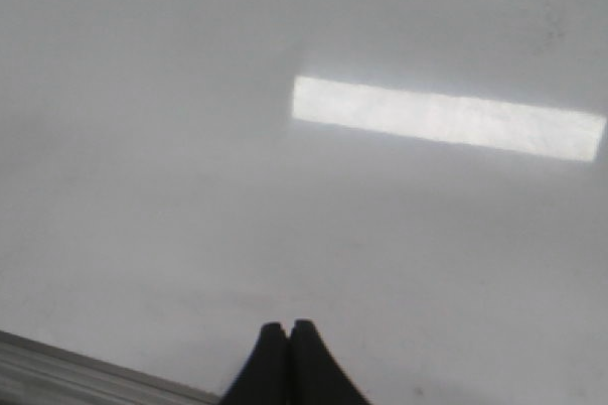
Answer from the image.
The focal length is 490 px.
depth at the whiteboard at (166, 145) ... 0.206 meters
the whiteboard at (166, 145) offset left or right ... Left: 0.051 meters
